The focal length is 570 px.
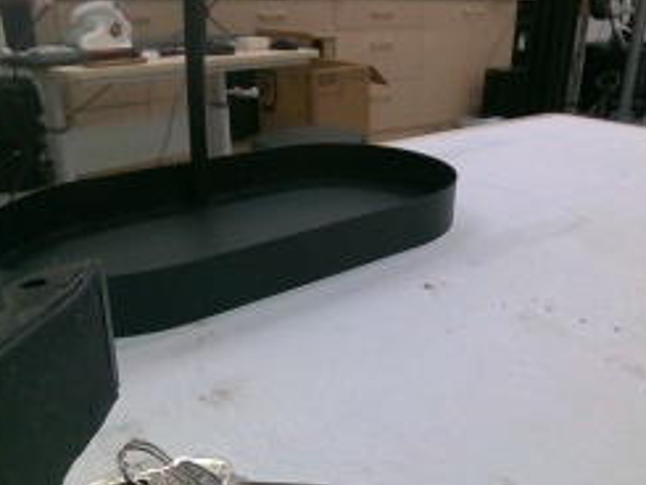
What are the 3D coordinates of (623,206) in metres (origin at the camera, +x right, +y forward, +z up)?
(0.220, 0.416, 0.026)

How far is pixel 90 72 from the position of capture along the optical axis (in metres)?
1.331

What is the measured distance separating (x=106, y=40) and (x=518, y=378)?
5.988ft

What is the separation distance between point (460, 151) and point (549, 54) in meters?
1.269

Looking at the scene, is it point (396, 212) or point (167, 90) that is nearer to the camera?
point (396, 212)

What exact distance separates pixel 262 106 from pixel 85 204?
7.455 feet

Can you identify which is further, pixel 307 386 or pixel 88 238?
pixel 88 238

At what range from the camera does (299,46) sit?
6.228ft

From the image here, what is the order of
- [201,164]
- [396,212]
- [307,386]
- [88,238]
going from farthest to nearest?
1. [201,164]
2. [88,238]
3. [396,212]
4. [307,386]

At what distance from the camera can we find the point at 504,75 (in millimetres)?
3331

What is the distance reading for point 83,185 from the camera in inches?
14.18

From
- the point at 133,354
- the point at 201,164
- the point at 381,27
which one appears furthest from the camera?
the point at 381,27

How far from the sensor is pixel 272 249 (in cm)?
27.5

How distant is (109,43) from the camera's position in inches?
69.33

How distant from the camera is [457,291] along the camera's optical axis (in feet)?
0.952

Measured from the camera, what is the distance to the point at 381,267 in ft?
1.031

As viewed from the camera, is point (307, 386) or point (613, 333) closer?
point (307, 386)

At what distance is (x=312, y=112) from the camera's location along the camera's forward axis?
93.22 inches

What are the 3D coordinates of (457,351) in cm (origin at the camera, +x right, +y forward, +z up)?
(5.6, 23.8, -4.6)

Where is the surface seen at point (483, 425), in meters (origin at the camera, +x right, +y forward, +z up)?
(0.056, 0.195, -0.063)

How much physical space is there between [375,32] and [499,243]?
9.599ft

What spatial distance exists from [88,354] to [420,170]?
1.212 feet

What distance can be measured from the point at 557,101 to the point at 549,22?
22.3cm
